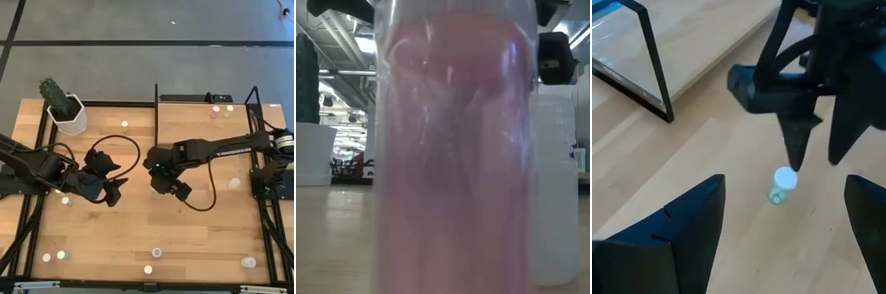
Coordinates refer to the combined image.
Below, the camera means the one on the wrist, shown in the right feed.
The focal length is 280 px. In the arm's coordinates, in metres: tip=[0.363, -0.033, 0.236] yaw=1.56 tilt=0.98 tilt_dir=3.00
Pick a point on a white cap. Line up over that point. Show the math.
White cap: pixel (781, 185)
Going straight down, the gripper lands at: (727, 284)
Gap right in the picture ~ 0.049 m
Gap up in the picture ~ 0.093 m
Picture right, in the arm's axes = (cos(yaw), sin(yaw)) = (cos(1.56), sin(1.56)) = (0.011, 1.000)
Picture up, in the arm's axes = (-sin(yaw), cos(yaw)) = (-1.000, 0.011)
Move = gap right * picture right + gap up * picture up = 0.049 * (0.011, 1.000) + 0.093 * (-1.000, 0.011) = (-0.092, 0.050) m
Target = tip + move = (0.363, -0.033) + (-0.092, 0.050) = (0.271, 0.017) m
Distance to move = sqrt((-0.092)**2 + 0.050**2) = 0.105 m
Lined up before the move (within 0.02 m)? 0.105 >= 0.02, so no
